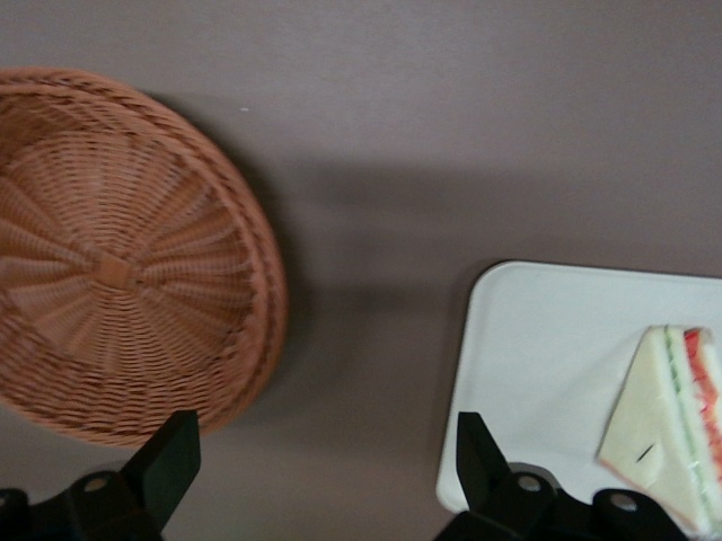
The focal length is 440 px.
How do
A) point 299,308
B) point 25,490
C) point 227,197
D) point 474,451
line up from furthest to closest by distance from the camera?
point 25,490, point 299,308, point 227,197, point 474,451

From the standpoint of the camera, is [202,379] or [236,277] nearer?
[236,277]

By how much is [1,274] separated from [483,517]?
0.431 meters

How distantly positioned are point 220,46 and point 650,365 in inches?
16.39

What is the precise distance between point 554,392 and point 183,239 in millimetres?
342

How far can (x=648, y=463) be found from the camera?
362mm

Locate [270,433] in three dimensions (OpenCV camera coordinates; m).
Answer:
(-0.091, 0.152, 0.423)

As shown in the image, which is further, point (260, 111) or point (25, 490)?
point (25, 490)

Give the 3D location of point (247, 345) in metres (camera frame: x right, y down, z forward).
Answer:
(-0.095, 0.056, 0.357)

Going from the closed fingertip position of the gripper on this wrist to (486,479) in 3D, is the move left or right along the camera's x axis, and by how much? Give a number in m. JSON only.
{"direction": "right", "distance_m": 0.044}

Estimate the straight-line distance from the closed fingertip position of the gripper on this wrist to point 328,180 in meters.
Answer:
0.212

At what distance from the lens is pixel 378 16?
29.4cm

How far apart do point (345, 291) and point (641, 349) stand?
0.254 m

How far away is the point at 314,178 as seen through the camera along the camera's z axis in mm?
334

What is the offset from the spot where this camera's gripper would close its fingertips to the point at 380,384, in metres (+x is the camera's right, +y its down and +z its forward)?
(0.027, 0.046, 0.233)

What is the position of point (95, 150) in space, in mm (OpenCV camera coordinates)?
(-200, -94, 323)

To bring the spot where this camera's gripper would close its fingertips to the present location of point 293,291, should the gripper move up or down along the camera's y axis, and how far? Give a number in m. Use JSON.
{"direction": "up", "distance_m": 0.040}

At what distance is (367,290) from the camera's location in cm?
36.5

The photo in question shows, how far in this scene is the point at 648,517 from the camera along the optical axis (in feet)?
0.293

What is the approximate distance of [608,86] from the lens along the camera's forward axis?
0.990 feet

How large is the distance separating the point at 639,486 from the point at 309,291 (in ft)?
1.086

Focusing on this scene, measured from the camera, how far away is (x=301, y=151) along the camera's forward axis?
0.328 metres

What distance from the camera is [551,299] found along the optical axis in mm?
358

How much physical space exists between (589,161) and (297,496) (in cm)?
41.2

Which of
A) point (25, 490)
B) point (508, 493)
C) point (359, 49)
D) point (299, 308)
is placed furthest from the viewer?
point (25, 490)

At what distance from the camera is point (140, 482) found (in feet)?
0.365

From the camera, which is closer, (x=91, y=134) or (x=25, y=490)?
(x=91, y=134)
